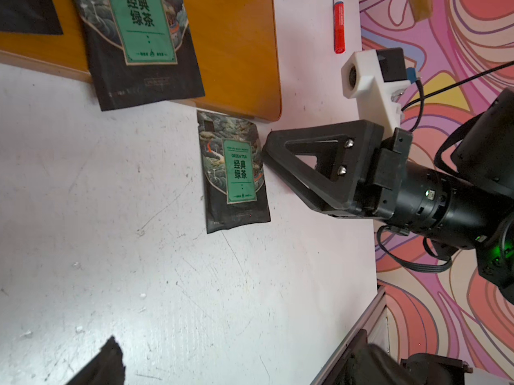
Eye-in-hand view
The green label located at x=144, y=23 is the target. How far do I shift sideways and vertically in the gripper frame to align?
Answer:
Go 5.4 centimeters to the left and 10.4 centimeters up.
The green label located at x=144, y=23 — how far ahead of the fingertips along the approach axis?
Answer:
The green label located at x=144, y=23: 12.1 centimeters.
